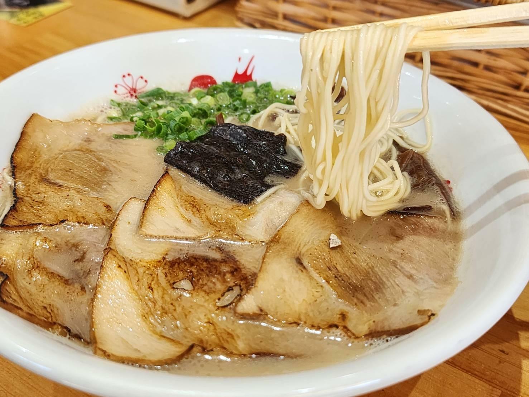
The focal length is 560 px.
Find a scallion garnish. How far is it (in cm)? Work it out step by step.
Pixel: (194, 110)
Endpoints: (108, 119), (294, 92)
Apparent span = sqrt((294 - 108)^2 + (119 - 92)^2) = 188 px
Physical span ≈ 9.0 cm
Distance = focal length * physical span / apparent span = 560 * 9.0 / 188 = 26.8 cm
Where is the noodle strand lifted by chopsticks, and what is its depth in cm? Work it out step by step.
Pixel: (360, 116)
Endpoints: (355, 217), (356, 28)
Apparent span = sqrt((356 - 355)^2 + (217 - 28)^2) = 189 px
Physical span ≈ 6.6 cm
Distance = focal length * physical span / apparent span = 560 * 6.6 / 189 = 19.6 cm
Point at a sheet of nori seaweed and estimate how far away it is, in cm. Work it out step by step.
Pixel: (234, 159)
Endpoints: (166, 157), (300, 164)
Apparent span = sqrt((300 - 166)^2 + (164 - 157)^2) = 134 px
Physical span ≈ 5.5 cm
Distance = focal length * physical span / apparent span = 560 * 5.5 / 134 = 23.0 cm
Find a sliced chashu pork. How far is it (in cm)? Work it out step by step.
Pixel: (186, 300)
Endpoints: (101, 277), (346, 345)
Apparent span = sqrt((346 - 101)^2 + (345 - 277)^2) = 254 px
Physical span ≈ 8.1 cm
Distance = focal length * physical span / apparent span = 560 * 8.1 / 254 = 17.9 cm
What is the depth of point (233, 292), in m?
0.180
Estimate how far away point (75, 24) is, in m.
0.369
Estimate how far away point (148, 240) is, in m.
0.190
